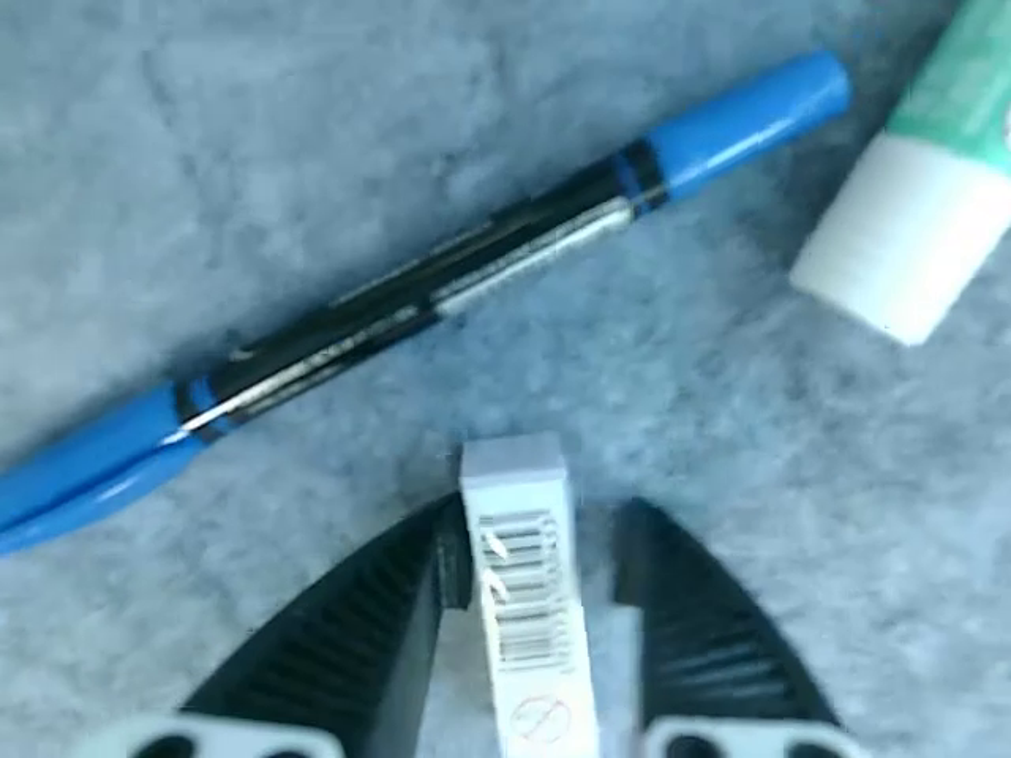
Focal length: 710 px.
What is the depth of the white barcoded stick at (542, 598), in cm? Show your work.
Physical size ~ 1.5 cm
Endpoints: (481, 607), (578, 593)
Apparent size = sqrt((578 - 481)**2 + (607 - 593)**2) = 98 px
Depth = focal length * physical size / apparent size = 710 * 1.5 / 98 = 10.9 cm
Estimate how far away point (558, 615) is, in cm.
10.9
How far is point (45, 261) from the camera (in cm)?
10.2
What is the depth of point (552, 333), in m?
0.108
